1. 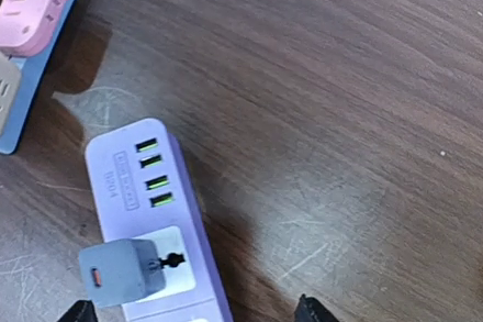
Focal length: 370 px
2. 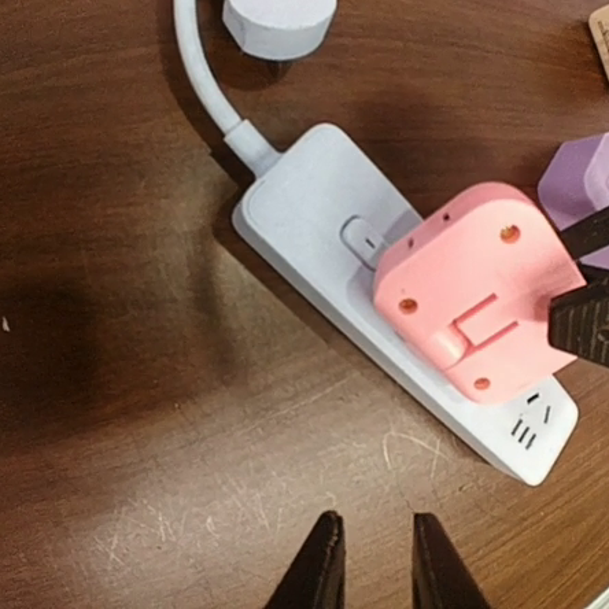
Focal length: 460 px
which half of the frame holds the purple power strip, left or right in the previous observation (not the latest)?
left
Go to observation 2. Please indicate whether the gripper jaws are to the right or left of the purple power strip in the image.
left
